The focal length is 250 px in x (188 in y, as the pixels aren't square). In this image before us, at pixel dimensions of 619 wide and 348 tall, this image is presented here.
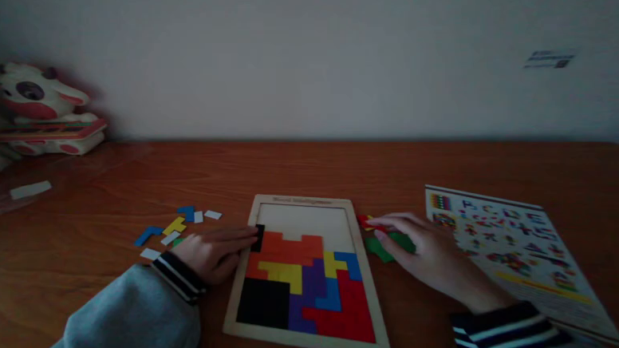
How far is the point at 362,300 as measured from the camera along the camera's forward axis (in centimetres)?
35.1

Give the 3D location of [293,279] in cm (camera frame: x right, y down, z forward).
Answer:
(-2.7, 18.1, 35.6)

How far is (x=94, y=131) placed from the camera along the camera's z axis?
534mm

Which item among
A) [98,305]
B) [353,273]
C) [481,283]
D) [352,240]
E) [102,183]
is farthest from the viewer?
[102,183]

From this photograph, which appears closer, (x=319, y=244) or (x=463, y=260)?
(x=463, y=260)

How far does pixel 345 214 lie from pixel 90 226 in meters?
0.456

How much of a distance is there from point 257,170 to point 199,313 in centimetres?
34.1

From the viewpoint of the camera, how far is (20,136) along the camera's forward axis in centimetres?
46.1

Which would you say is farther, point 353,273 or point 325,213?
point 325,213

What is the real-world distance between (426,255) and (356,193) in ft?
0.619

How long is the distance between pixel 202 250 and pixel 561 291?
0.444 metres

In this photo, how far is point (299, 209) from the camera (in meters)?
0.466

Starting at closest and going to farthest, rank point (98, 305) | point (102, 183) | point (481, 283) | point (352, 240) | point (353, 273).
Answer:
point (98, 305), point (481, 283), point (353, 273), point (352, 240), point (102, 183)

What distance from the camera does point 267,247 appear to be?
39.0 centimetres

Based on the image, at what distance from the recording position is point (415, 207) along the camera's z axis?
508 mm

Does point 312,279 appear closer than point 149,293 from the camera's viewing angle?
No

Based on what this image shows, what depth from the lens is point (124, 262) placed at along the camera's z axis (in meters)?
0.341

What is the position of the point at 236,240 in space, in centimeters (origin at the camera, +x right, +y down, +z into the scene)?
(-10.8, 12.6, 36.1)

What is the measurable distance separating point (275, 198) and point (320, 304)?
0.216 m

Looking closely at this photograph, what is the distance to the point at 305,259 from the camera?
383mm

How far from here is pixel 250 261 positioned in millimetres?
367

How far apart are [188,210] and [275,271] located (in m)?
0.205

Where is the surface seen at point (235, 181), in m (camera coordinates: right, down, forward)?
(-0.161, 0.022, 0.515)
